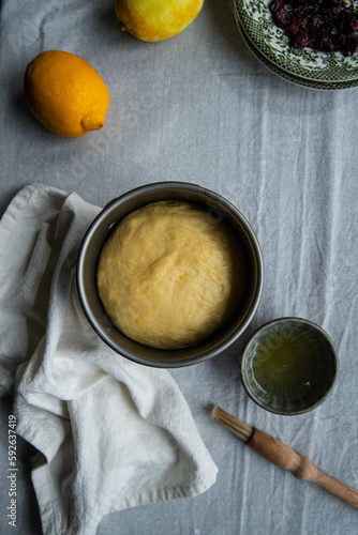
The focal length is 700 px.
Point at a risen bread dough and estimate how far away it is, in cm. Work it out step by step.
Position in the image: (170, 275)
Edges: (115, 323), (225, 226)
Size in the image = √((225 - 115)² + (323 - 226)²) = 147 px
Actual size ≈ 12.4 cm
Distance = focal length · actual size / size in the image = 700 · 12.4 / 147 = 59.0 cm
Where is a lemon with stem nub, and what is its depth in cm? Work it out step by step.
Position in the image: (65, 93)
Edges: (33, 59), (99, 128)
Size in the image = √((99 - 33)² + (128 - 59)²) = 95 px
Actual size ≈ 9.0 cm
Distance = focal length · actual size / size in the image = 700 · 9.0 / 95 = 66.3 cm
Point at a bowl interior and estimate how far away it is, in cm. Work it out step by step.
Position in the image: (105, 231)
Edges: (112, 347), (221, 197)
Size in the image = √((221 - 112)² + (347 - 197)²) = 185 px
Actual size ≈ 15.7 cm
Distance = focal length · actual size / size in the image = 700 · 15.7 / 185 = 59.4 cm
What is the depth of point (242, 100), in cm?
72.0
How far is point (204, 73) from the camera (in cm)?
72.2
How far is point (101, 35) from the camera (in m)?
0.726
